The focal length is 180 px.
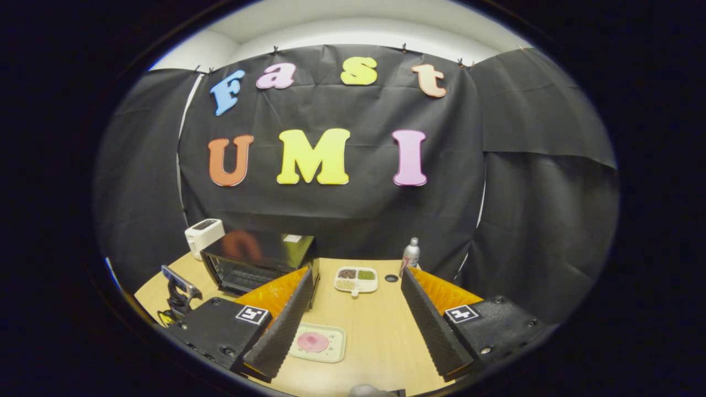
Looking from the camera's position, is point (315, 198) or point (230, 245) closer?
point (230, 245)

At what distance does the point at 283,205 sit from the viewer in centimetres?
79.1

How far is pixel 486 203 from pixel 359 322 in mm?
818

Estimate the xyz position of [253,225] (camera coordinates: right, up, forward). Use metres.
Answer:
(-0.523, -0.140, 0.807)

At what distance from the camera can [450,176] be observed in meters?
0.743

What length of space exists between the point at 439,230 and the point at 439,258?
7.36 inches

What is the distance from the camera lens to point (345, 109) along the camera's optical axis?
2.330ft

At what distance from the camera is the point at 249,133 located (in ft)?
2.297

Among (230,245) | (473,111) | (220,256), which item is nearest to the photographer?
(220,256)

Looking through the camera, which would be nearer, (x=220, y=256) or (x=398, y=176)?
(x=220, y=256)

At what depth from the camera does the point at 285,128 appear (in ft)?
2.374

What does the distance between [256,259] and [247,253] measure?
57 mm

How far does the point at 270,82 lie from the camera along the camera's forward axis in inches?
25.41

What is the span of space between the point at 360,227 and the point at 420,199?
0.312 m

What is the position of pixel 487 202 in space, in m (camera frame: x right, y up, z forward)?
(0.671, -0.002, 0.698)

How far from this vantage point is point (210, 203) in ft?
2.540

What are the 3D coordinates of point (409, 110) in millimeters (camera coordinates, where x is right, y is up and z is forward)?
(262, 492, 696)

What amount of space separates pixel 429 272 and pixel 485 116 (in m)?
1.012

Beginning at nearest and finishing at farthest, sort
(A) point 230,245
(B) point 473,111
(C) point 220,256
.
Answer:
(C) point 220,256 < (A) point 230,245 < (B) point 473,111

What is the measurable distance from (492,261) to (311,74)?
1407 mm

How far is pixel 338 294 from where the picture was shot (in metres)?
0.504

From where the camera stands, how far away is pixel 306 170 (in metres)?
0.764

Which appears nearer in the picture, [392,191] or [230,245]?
[230,245]
